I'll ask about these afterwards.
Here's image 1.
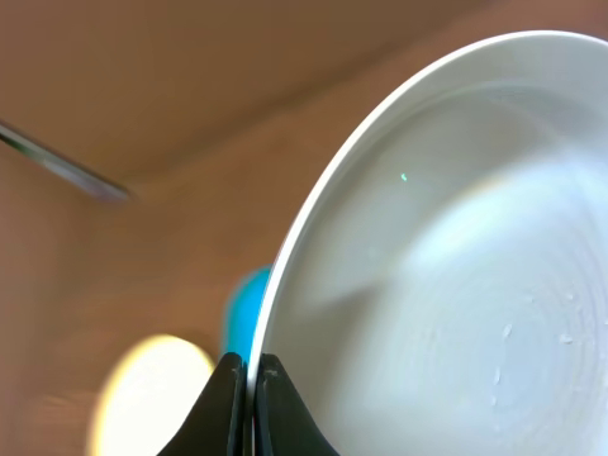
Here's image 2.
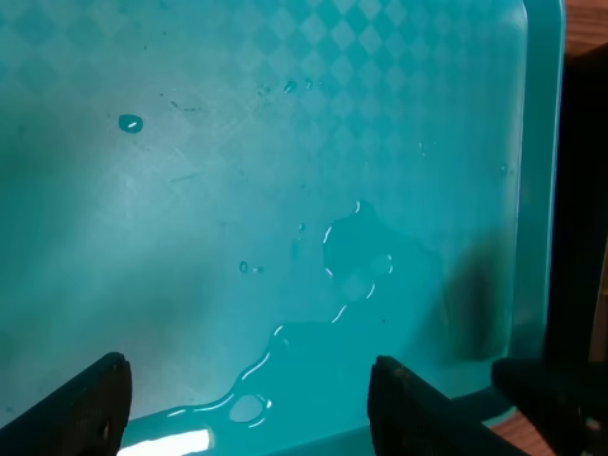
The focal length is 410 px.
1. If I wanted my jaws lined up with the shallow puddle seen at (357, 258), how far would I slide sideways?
5.9 cm right, approximately.
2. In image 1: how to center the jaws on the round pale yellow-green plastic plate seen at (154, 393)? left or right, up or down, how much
Needs 11.4 cm left and 31.2 cm down to point at the round pale yellow-green plastic plate seen at (154, 393).
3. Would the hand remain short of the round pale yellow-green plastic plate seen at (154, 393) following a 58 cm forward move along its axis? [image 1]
No
